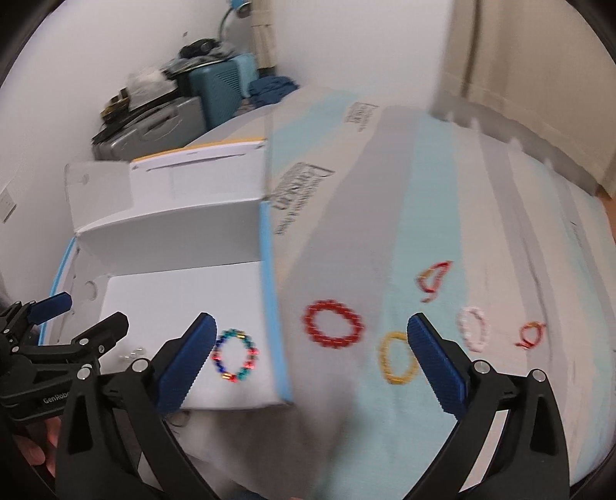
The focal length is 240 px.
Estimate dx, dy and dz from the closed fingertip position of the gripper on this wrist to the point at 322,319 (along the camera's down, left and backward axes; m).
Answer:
(0.057, -0.008, -0.185)

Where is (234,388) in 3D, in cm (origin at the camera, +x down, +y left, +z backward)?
(16.9, 9.9, -24.5)

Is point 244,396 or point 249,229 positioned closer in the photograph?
point 244,396

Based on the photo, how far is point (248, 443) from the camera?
0.668ft

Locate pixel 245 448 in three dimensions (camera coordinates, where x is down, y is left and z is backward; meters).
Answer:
(0.234, 0.082, -0.199)

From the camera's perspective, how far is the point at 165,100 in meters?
0.67

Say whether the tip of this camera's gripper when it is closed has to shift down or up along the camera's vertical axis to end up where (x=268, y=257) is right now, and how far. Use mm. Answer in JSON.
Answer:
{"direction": "up", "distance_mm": 31}

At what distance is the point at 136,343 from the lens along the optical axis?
0.26m

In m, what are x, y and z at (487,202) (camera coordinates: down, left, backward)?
(-0.139, -0.488, -0.531)

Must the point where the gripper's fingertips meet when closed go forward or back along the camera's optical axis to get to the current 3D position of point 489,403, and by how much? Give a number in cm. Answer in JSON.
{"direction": "back", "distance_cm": 8.3}

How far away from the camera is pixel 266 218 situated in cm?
27.0

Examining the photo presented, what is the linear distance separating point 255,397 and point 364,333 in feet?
0.54

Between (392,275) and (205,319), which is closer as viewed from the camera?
(205,319)

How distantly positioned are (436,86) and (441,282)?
3.294 ft

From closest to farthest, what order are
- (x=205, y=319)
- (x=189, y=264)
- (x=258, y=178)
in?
(x=205, y=319) → (x=189, y=264) → (x=258, y=178)

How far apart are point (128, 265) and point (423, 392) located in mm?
497

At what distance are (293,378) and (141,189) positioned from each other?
52.3 cm

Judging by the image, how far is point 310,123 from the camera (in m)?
0.79

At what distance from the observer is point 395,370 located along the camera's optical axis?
268mm

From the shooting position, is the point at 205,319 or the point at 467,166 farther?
the point at 467,166

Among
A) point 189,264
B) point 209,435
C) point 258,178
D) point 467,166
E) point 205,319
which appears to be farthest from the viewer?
point 467,166

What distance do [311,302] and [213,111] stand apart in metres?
0.94

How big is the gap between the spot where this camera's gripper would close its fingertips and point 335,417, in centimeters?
19.2

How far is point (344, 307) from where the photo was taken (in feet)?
1.07

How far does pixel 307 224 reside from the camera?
43.4 cm

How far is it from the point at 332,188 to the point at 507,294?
43.7cm

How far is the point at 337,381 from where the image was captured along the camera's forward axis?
260 mm
